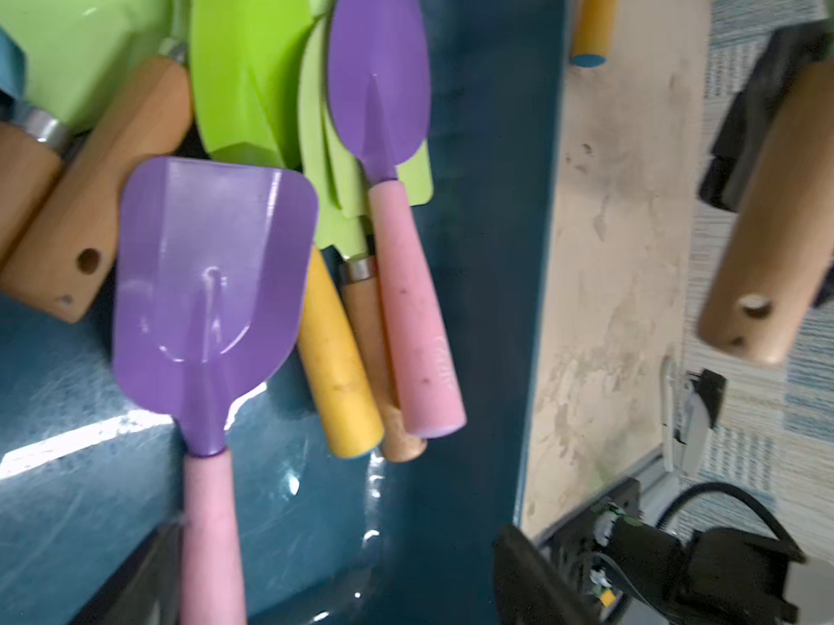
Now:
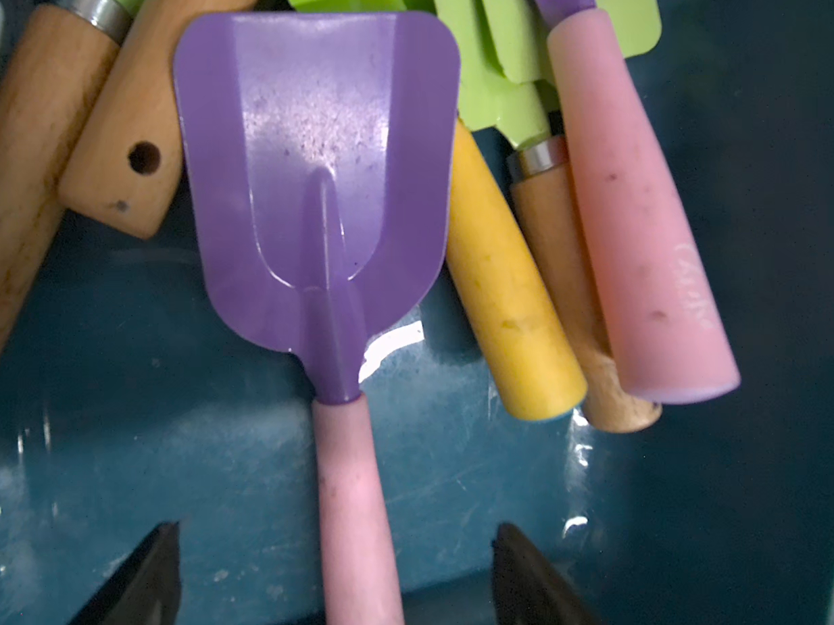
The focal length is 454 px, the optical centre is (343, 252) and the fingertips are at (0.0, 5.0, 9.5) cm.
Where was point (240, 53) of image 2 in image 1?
[171, 188]
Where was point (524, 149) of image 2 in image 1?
[351, 262]
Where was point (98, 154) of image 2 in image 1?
[50, 256]
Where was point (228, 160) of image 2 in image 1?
[148, 265]
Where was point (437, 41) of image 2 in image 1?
[305, 193]
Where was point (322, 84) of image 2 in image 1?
[228, 215]
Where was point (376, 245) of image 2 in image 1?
[245, 330]
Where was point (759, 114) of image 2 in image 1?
[480, 255]
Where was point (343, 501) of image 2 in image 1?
[207, 538]
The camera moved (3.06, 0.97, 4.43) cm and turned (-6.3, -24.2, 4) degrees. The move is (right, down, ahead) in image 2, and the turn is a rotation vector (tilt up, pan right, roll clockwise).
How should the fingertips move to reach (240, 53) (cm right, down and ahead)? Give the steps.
Match in image 1: (171, 188)
Lens distortion: small
Corrected for the turn = (171, 188) rotated by (6.3, 24.2, -4) degrees = (364, 147)
Shift in x = 364 - 240 = 124 px
Pixels from centre = 364 - 343 = 21 px
Depth = (focal length * move right - pixels from centre * move ahead) / shift = (454 * 3.06 - 21 * 4.43) / 124 = (1389.24 - 93.03) / 124 = 1296.21 / 124 = 10.5 cm
Right of the camera: about -2.4 cm
Down from the camera: about -4.3 cm
Offset = (right, down, depth) - fingertips = (-2.4, -4.3, 10.5) - (0.0, 5.0, 9.5) = (-2.4, -9.3, 1.0) cm
Is that point where the fingertips would close? no
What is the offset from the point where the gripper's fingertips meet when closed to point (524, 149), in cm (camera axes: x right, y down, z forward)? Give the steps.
Match in image 1: (351, 262)
Lens distortion: small, but non-square pixels can throw off triangulation
Estimated depth: about 14.3 cm
Right of the camera = (x - centre x) * depth / focal length = (524 - 343) * 14.3 / 454 = 5.7 cm
Down from the camera = (y - centre y) * depth / focal length = (149 - 252) * 14.3 / 454 = -3.2 cm
Offset = (right, down, depth) - fingertips = (5.7, -3.2, 14.3) - (0.0, 5.0, 9.5) = (5.7, -8.2, 4.8) cm
Is that point where the fingertips would close? no
